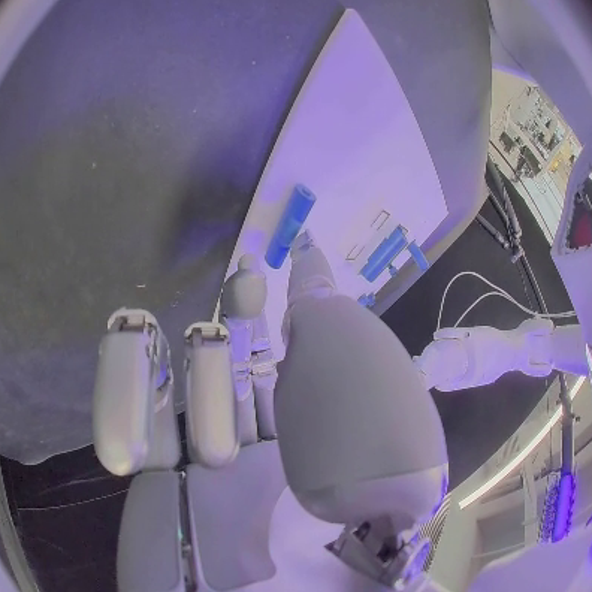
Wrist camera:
Along the camera's viewing axis, pixel <219, 177> is 9.3 cm out.
Pixel <289, 230> and pixel <399, 189> sit about 13.4 cm from each other.
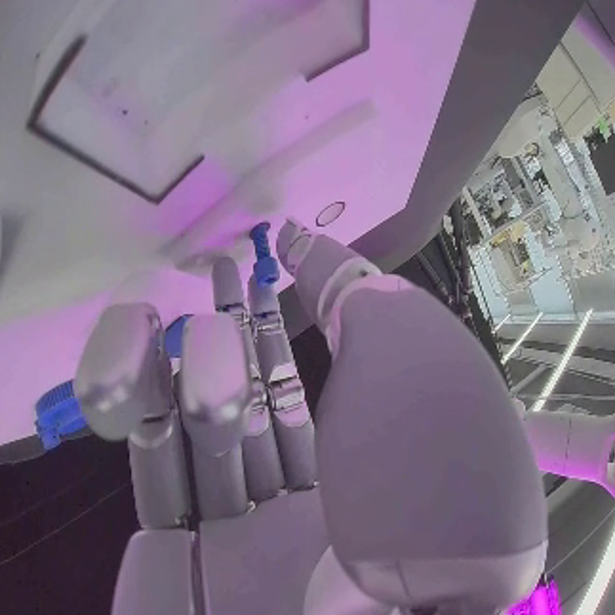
Along the camera's viewing axis, pixel <214, 238> is 12.5 cm out.
Pixel <505, 185> and pixel <153, 263> sit about 388.5 cm from each other.
